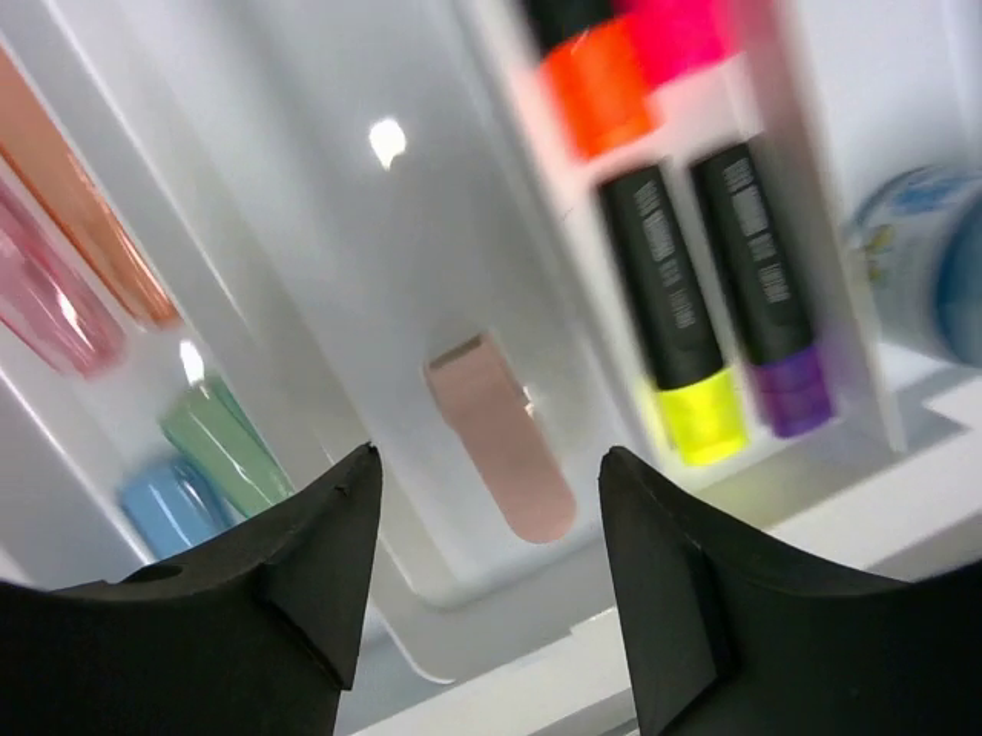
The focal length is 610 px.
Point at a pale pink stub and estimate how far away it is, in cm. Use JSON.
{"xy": [499, 437], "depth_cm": 17.8}
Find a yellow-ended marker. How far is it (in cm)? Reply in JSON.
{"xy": [672, 307], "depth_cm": 19.7}
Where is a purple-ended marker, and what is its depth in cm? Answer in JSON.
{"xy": [763, 276], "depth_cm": 19.9}
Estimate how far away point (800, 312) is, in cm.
20.4
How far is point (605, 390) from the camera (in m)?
0.22
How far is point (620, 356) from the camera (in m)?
0.21
